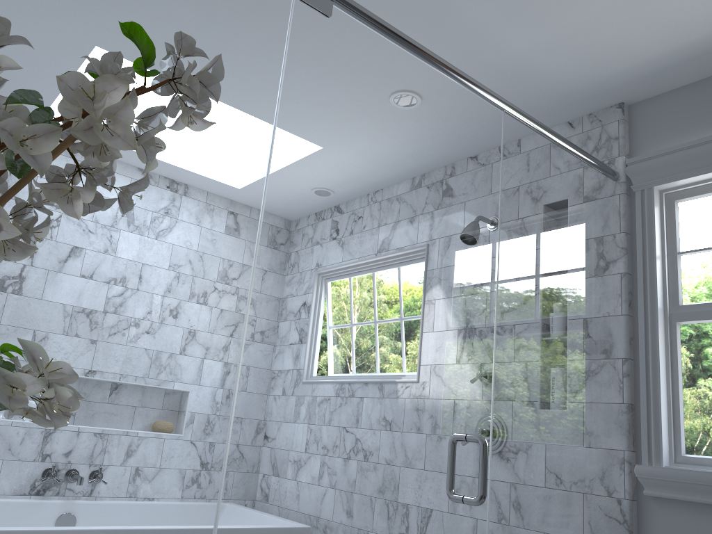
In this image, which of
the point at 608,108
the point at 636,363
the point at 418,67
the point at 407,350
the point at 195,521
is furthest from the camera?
the point at 418,67

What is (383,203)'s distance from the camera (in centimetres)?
610

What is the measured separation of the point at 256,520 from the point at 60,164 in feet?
11.9

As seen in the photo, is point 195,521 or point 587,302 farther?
point 587,302

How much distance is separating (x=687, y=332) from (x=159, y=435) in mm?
12557

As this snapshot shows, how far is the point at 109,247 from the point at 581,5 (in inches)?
183

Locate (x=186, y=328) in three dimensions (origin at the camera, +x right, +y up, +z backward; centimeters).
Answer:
(-150, -54, -545)

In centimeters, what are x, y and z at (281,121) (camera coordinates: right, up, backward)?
(-69, 136, -574)

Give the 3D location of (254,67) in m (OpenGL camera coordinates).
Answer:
(-0.91, 1.79, -5.53)

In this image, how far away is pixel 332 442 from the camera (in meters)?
4.79

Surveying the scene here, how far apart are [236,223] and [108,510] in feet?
9.44

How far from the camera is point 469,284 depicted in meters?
5.35

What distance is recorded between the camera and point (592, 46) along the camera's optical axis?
2201mm

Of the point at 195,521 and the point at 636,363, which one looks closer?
the point at 636,363

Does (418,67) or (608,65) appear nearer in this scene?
(608,65)

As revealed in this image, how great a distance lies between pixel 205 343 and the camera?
545 cm

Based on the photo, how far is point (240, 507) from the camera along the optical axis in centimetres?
467

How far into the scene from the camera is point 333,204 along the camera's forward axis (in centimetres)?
632

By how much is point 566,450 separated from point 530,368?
673 millimetres

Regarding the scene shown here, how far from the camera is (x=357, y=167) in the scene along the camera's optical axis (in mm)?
6040

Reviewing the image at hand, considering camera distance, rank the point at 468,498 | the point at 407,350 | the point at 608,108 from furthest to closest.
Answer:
the point at 407,350
the point at 608,108
the point at 468,498

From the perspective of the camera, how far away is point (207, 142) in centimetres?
624

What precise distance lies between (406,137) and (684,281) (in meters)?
11.1
